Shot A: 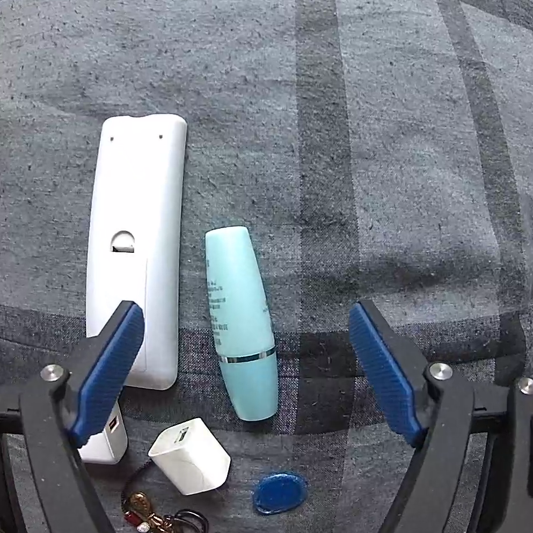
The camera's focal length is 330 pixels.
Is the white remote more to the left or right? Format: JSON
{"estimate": "left"}
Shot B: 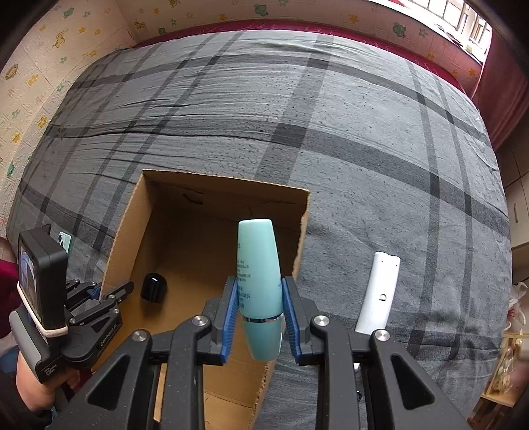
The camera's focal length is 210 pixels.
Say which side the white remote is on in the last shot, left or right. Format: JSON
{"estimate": "right"}
